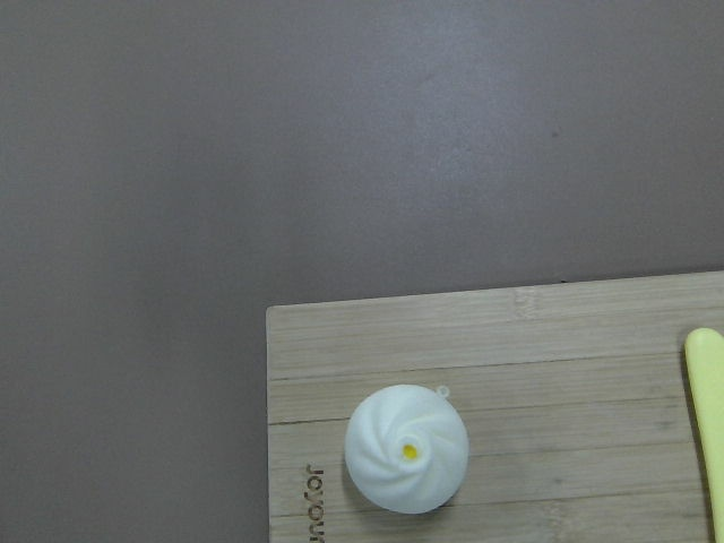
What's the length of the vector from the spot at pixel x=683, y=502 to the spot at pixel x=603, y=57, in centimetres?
Somewhere around 27.1 cm.
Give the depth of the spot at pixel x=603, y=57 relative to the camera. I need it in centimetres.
The depth is 34.6 cm.
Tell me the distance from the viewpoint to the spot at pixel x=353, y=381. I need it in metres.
Estimated at 0.281 m.
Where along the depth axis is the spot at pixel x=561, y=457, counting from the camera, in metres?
The spot at pixel x=561, y=457 sits about 0.267 m away.
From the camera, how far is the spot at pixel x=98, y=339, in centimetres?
Close to 31.3 cm.
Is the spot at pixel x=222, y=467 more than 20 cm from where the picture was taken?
yes
